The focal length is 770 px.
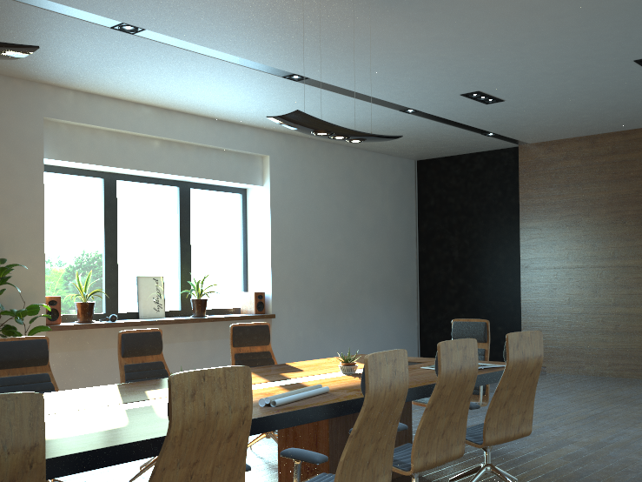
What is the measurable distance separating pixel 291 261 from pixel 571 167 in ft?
15.2

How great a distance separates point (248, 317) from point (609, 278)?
18.0ft

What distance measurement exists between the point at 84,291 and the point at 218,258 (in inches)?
94.3

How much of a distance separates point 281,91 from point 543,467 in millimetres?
5267

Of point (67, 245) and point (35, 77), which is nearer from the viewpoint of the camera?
point (35, 77)

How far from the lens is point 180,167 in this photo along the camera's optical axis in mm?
10254

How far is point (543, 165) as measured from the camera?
12292mm

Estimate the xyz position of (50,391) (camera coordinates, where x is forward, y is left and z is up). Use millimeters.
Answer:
(5368, 1863, -1043)

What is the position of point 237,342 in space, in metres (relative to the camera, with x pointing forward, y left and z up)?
(6.75, 0.73, -0.89)

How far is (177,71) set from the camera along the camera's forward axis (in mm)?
8283

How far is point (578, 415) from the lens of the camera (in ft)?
26.7

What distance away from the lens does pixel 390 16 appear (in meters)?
6.63

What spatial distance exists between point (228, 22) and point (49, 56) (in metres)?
2.11

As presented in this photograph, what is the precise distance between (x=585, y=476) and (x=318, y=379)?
84.4 inches

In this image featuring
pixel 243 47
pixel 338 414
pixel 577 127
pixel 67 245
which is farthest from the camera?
pixel 577 127

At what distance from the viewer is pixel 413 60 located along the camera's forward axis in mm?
7877

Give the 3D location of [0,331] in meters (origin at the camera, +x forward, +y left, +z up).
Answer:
(8.20, 3.35, -0.96)

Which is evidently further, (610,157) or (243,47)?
(610,157)

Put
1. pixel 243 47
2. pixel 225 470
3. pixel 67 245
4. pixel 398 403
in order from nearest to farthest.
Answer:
pixel 225 470, pixel 398 403, pixel 243 47, pixel 67 245

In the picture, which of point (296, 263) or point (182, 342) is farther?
point (296, 263)

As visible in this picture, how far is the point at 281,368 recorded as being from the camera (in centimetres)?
603

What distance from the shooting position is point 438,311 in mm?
13627

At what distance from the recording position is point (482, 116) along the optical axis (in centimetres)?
1044
